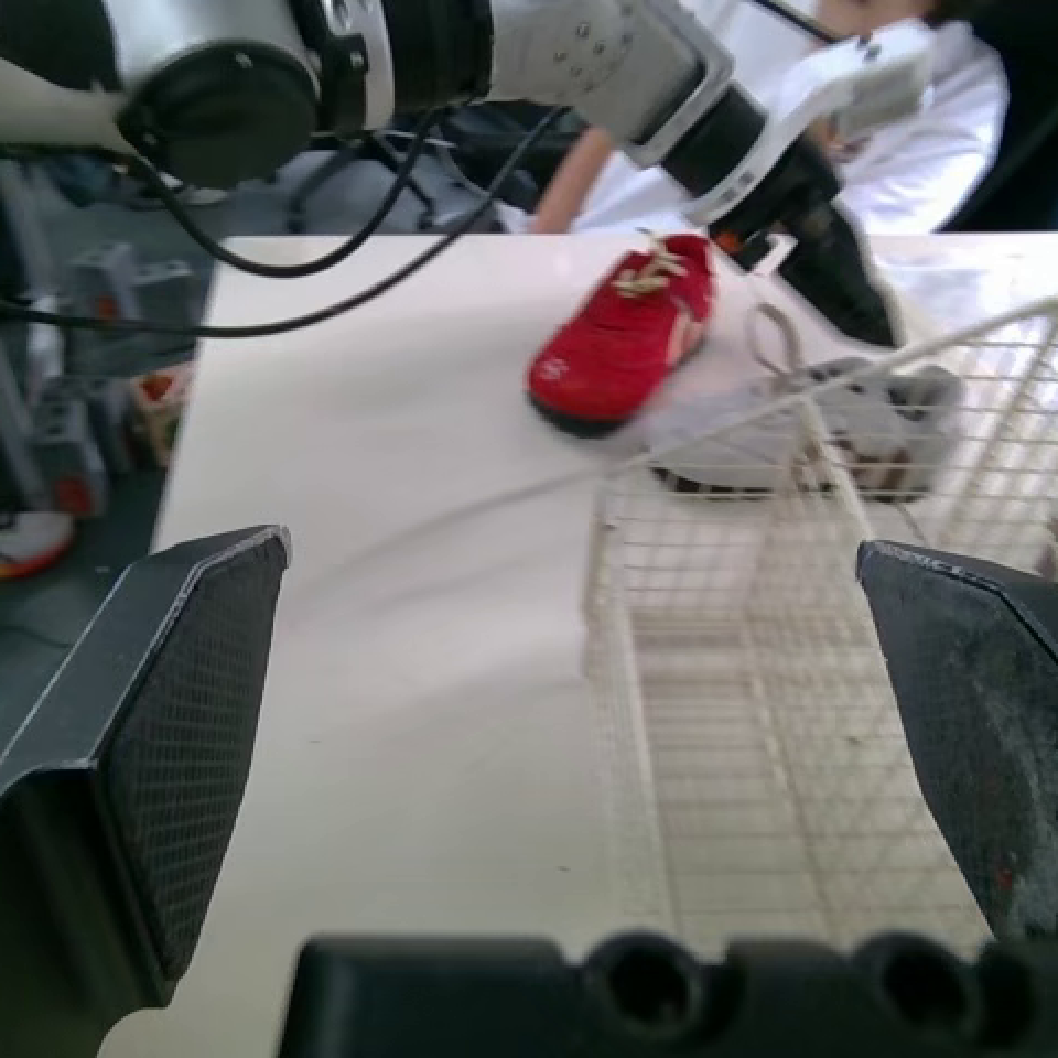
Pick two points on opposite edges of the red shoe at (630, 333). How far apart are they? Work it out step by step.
True span ≈ 6.6 cm
Edge pixels: (591, 298), (671, 370)
Span in pixels = √((671 - 591)² + (370 - 298)²) = 108 px
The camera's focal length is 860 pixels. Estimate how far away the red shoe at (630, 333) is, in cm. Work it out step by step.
Distance from the camera = focal length × true span / span in pixels = 860 × 6.6 / 108 = 52.6 cm
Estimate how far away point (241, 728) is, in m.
0.085
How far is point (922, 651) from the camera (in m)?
0.087
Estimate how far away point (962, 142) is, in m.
0.858
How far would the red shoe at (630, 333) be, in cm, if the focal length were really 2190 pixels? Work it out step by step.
Distance from the camera = focal length × true span / span in pixels = 2190 × 6.6 / 108 = 133.8 cm
